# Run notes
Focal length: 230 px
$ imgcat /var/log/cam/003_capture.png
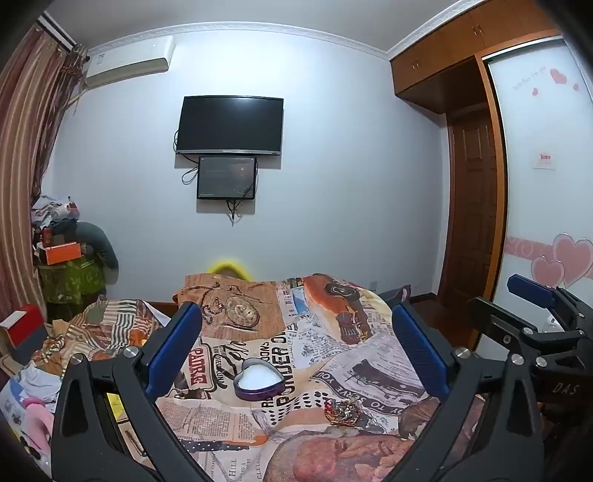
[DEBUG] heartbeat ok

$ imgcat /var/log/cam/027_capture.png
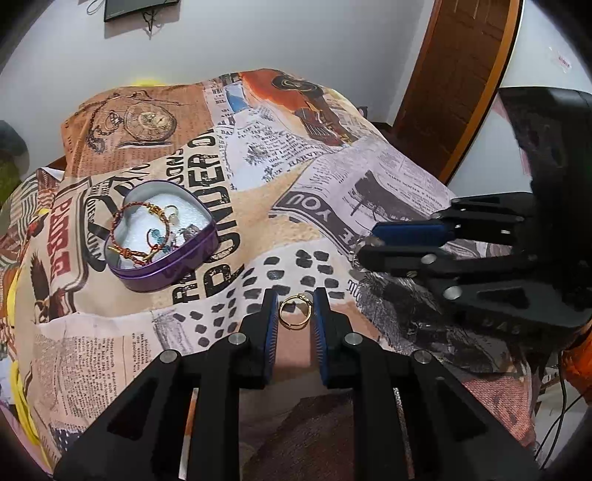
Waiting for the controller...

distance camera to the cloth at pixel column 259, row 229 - 0.6 feet.
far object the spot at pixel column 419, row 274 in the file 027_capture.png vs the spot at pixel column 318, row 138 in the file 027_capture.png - The spot at pixel column 318, row 138 in the file 027_capture.png.
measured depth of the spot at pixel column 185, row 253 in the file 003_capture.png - 4.9 feet.
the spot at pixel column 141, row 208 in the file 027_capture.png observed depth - 0.6 feet.
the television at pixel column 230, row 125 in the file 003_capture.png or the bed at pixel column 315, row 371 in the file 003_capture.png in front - The bed.
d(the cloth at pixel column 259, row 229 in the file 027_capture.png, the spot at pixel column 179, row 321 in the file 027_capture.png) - 0.3 feet.
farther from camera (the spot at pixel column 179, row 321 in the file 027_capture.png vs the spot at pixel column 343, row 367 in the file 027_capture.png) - The spot at pixel column 179, row 321 in the file 027_capture.png.
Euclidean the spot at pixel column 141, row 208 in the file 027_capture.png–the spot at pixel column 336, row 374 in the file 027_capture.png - 0.7 feet.
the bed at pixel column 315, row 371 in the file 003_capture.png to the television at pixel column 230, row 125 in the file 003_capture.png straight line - 5.0 feet.
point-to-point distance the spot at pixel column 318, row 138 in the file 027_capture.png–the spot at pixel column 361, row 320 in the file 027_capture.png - 1.0 feet.
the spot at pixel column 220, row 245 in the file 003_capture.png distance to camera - 5.1 feet.
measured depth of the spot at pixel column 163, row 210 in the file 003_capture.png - 4.6 feet.
